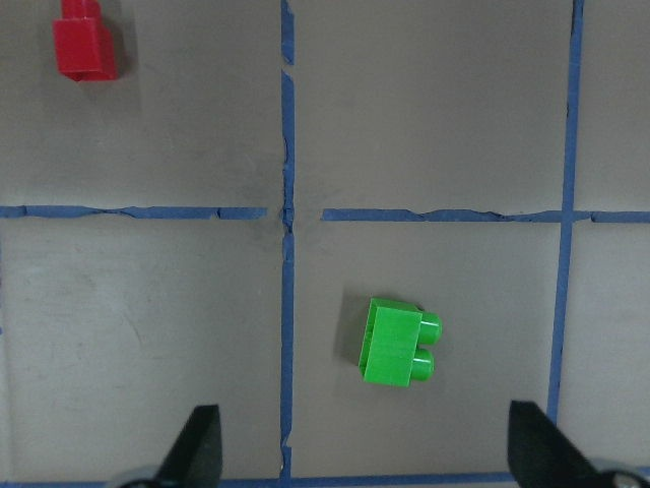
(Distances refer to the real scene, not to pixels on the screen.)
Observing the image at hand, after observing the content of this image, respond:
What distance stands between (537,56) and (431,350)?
26.1 centimetres

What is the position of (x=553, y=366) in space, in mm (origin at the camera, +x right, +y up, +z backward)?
(202, -109, -421)

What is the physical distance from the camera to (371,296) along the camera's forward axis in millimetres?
404

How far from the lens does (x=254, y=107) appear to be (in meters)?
0.38

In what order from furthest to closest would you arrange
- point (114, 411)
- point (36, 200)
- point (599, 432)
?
point (599, 432)
point (114, 411)
point (36, 200)

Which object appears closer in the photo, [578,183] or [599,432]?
[578,183]

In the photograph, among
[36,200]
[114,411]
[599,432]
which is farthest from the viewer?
[599,432]

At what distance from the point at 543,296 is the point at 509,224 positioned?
0.07m

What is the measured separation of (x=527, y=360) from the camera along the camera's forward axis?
1.375 feet

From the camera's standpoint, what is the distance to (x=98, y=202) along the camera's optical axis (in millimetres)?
383

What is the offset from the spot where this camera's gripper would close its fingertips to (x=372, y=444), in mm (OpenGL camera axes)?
(28, -121, -261)

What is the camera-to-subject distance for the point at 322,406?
16.30 inches

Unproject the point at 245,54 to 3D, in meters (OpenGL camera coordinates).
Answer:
(-0.065, 0.150, -0.374)

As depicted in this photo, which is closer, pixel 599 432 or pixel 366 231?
pixel 366 231

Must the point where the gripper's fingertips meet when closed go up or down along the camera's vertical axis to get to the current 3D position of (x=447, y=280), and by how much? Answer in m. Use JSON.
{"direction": "up", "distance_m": 0.027}

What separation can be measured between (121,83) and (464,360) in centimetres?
36.7

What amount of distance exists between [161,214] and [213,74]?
11.9cm

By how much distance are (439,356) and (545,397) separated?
107mm

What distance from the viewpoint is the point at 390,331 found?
14.78 inches

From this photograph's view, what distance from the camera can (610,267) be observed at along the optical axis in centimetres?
41.3

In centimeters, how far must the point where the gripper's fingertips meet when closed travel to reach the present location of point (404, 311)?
22.1

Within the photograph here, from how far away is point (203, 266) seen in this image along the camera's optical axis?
0.39m

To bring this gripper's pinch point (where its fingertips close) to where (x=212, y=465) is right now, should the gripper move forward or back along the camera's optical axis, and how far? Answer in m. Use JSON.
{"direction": "back", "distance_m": 0.024}

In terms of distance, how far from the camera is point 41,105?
37.1 centimetres

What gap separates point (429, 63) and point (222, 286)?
0.25 meters

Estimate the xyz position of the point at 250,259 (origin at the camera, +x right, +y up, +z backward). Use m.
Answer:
(-0.064, -0.013, -0.395)
